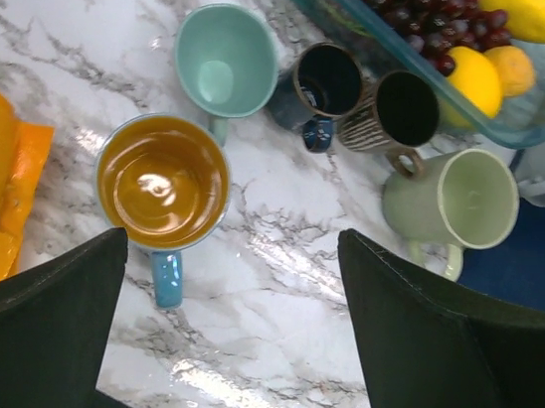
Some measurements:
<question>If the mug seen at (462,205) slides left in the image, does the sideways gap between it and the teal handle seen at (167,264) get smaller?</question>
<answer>Yes</answer>
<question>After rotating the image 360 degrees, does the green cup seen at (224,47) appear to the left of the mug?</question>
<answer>Yes</answer>
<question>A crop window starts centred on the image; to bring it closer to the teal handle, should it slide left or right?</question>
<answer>Left</answer>
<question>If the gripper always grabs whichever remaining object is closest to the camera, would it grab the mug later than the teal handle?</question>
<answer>Yes</answer>
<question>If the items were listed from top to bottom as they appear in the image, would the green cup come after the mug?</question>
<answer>No</answer>
